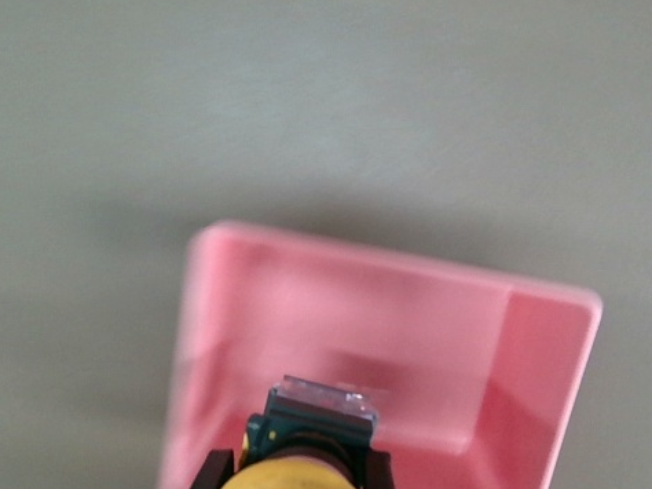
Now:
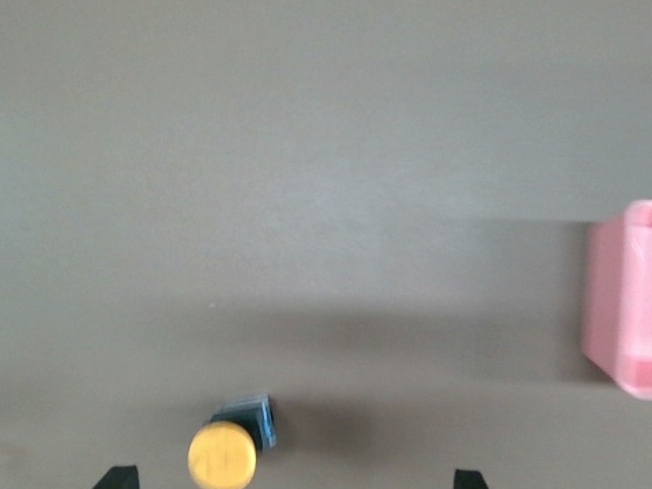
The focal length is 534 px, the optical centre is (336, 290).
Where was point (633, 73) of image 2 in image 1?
[340, 18]
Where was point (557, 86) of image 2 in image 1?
[224, 18]
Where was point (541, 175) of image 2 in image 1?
[186, 153]
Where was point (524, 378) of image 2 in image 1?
[142, 430]
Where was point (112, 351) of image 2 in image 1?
out of view
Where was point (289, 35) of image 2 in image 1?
out of view
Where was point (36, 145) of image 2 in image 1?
out of view
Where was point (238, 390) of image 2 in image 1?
out of view
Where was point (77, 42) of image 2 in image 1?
out of view
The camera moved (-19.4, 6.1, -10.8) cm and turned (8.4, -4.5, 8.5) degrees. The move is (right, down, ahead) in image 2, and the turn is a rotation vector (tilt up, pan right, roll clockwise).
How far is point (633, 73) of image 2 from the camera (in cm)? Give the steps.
In image 1: (340, 18)
Lens distortion: small
Without the rotation = (340, 18) rotated by (-8.4, 4.5, -8.5) degrees = (348, 109)
Disparity in x = 348 - 633 = -285 px
Pixels from centre = 348 - 336 = 12 px
Depth = (focal length · move right - pixels from centre · move ahead) / disparity = (534 · (-19.4) - 12 · (-10.8)) / (-285) = (-10359.6 - (-129.6)) / (-285) = -10230 / (-285) = 35.9 cm
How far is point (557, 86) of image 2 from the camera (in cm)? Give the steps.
In image 1: (224, 18)
Lens distortion: small
Without the rotation = (224, 18) rotated by (-8.4, 4.5, -8.5) degrees = (242, 128)
Disparity in x = 242 - 557 = -315 px
Pixels from centre = 242 - 336 = -94 px
Depth = (focal length · move right - pixels from centre · move ahead) / disparity = (534 · (-19.4) - (-94) · (-10.8)) / (-315) = (-10359.6 - 1015.2) / (-315) = -11374.8 / (-315) = 36.1 cm
